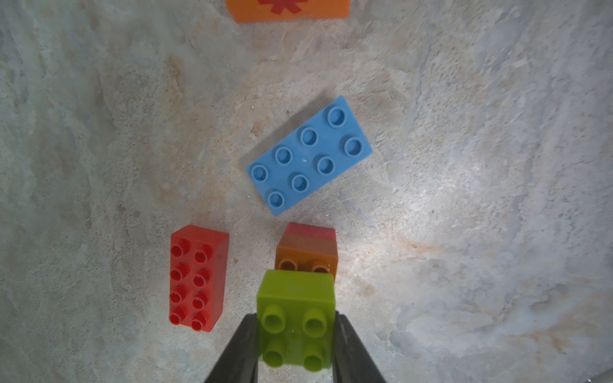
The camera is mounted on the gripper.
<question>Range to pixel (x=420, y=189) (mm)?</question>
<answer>124mm</answer>
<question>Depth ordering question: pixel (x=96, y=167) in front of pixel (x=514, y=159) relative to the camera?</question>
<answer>no</answer>
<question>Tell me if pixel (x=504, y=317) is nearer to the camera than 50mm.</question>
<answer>no</answer>
